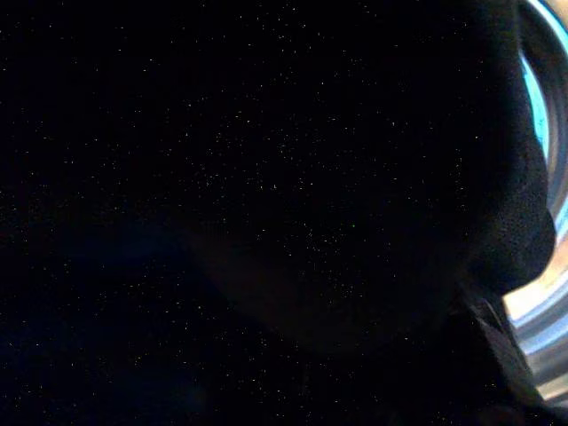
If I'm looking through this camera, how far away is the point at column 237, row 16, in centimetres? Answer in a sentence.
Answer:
The point at column 237, row 16 lies at roughly 5.1 cm from the camera.
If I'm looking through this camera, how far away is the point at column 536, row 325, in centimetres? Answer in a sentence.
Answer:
The point at column 536, row 325 lies at roughly 37.5 cm from the camera.
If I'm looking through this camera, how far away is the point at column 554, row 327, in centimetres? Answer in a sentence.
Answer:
The point at column 554, row 327 lies at roughly 36.8 cm from the camera.
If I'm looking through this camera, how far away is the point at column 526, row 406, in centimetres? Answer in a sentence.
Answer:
The point at column 526, row 406 lies at roughly 5.9 cm from the camera.
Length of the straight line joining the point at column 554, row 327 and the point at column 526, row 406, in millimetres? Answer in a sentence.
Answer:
A straight line from the point at column 554, row 327 to the point at column 526, row 406 would be 399 mm long.
